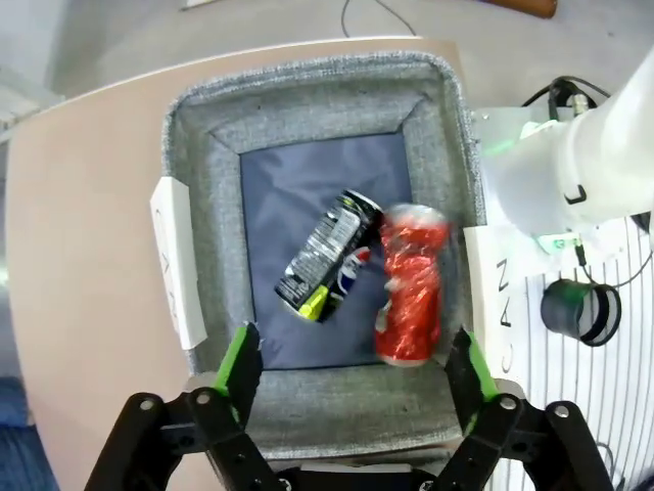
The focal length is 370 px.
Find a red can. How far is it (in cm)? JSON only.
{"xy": [412, 284], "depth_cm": 28.4}
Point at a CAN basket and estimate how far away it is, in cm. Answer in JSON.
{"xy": [308, 96], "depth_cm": 29.4}
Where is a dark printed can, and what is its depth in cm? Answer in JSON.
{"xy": [329, 257], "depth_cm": 30.0}
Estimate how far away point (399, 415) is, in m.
0.286
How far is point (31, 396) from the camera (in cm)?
37.2
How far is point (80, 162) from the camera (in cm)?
37.0
